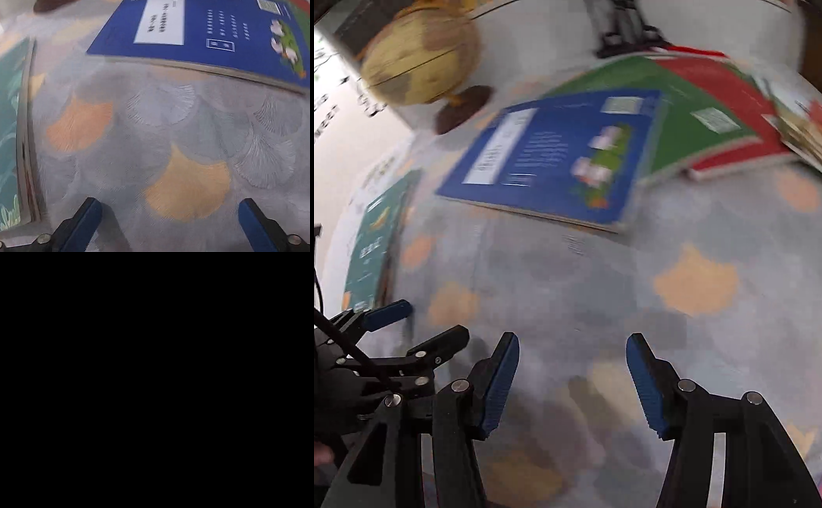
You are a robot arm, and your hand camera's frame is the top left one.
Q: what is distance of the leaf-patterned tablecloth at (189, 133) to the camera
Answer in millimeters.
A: 130 mm.
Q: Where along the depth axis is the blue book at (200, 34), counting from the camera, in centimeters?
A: 16.7 cm.
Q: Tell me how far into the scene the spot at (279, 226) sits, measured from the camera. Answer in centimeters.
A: 6.6 cm.
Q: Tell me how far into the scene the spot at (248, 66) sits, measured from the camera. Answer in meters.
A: 0.145 m.
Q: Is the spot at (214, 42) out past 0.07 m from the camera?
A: Yes.
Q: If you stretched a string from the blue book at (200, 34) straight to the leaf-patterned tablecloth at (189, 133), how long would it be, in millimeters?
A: 104 mm.
